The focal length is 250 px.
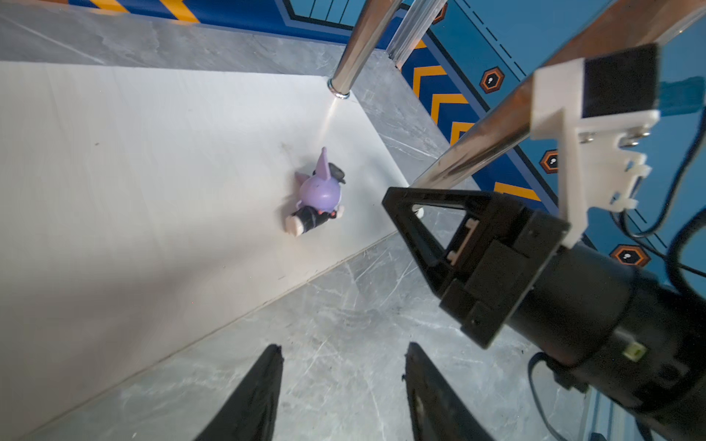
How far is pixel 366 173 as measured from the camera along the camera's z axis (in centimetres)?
26.6

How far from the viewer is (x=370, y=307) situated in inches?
10.86

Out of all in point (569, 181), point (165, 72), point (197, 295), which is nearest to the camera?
point (569, 181)

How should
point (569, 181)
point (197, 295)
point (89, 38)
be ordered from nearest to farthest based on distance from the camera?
point (569, 181) → point (197, 295) → point (89, 38)

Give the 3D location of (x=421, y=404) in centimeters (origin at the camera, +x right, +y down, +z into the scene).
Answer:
(2.4, 5.6, 7.8)

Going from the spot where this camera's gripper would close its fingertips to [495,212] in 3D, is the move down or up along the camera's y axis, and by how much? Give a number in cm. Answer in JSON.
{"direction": "up", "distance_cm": 5.2}

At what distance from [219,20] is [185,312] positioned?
41.7cm

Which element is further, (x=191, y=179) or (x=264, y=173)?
(x=264, y=173)

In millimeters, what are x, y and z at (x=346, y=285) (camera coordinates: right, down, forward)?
(1, 72, 273)

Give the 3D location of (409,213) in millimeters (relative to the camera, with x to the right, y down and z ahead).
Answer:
(51, -2, 194)

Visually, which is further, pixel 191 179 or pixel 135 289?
pixel 191 179

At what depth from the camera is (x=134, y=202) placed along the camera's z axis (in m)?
0.154

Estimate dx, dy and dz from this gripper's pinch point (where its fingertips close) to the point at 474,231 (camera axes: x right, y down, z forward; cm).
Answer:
(7.2, -4.3, 4.2)

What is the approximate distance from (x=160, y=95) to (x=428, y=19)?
1.966 feet

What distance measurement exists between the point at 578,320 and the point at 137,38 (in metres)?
0.447

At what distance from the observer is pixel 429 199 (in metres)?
0.166

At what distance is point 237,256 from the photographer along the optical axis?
0.169 m

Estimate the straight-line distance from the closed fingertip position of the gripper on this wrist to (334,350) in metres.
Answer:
0.159

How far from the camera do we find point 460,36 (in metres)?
0.535

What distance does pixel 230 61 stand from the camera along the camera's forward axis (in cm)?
33.2

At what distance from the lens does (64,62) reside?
0.760 feet

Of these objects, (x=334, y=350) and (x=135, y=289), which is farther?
(x=334, y=350)

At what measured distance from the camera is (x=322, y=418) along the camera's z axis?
0.209 meters

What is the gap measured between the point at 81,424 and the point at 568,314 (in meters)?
0.276

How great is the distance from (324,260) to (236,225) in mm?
70

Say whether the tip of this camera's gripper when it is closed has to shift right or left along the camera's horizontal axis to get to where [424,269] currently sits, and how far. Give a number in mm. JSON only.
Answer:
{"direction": "right", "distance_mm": 51}

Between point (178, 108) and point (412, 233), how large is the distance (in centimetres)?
20.1
